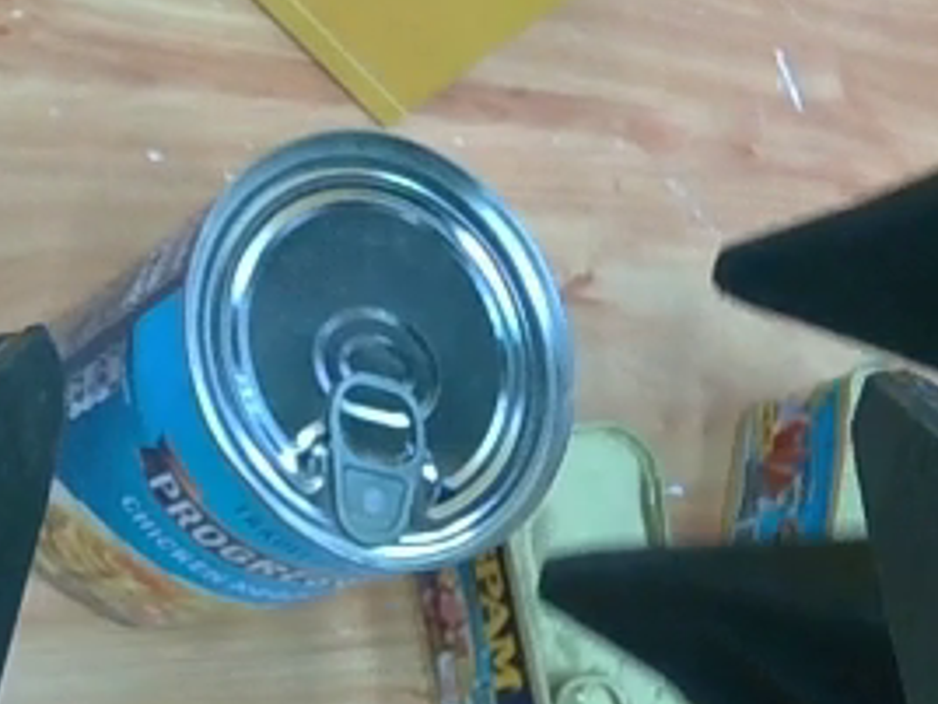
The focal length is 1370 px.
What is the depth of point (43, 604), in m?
0.314
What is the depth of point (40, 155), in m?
0.350
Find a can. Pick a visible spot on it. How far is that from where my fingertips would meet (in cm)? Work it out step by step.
Where the fingertips would meet: pixel (455, 393), depth ≈ 14.9 cm
Can: pixel (320, 401), depth ≈ 25.0 cm
Forward = object depth - fingertip depth = 25.0 - 14.9 = 10.1 cm
Right of the fingertips ≈ -2.5 cm
Down from the fingertips ≈ 1.4 cm
Straight-line distance = √(forward² + right² + down²) = √(10.1² + (-2.5)² + 1.4²) = 10.5 cm
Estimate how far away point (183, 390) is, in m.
0.242
